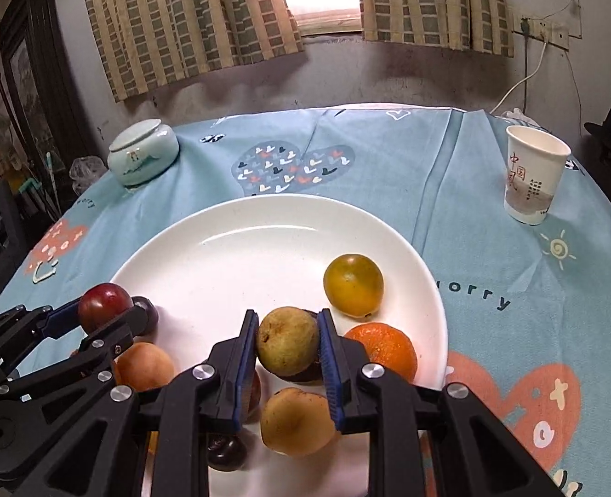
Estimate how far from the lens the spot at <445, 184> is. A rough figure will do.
Somewhere near 28 centimeters.
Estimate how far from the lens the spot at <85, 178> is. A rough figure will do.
Somewhere near 87 centimeters.
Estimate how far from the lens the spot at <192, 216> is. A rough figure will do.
Somewhere near 25 centimeters.
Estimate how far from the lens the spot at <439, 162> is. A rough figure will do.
Somewhere near 32 centimeters.
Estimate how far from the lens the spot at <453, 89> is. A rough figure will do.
Somewhere near 75 centimeters.
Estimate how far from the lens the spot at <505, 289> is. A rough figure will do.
Somewhere near 18 centimeters.
